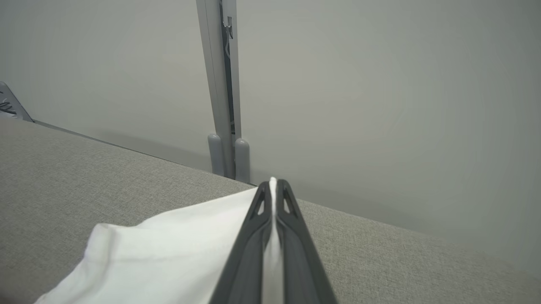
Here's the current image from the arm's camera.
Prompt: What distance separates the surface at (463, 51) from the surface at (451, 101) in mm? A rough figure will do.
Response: ~67 millimetres

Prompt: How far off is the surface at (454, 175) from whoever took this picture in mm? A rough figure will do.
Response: ~357 millimetres

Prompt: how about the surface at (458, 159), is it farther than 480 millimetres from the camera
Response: No

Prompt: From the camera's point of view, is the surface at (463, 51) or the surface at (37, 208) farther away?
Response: The surface at (463, 51)

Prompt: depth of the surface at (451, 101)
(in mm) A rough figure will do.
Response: ~295 millimetres

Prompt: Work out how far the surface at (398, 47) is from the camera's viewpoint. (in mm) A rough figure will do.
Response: ~282 millimetres

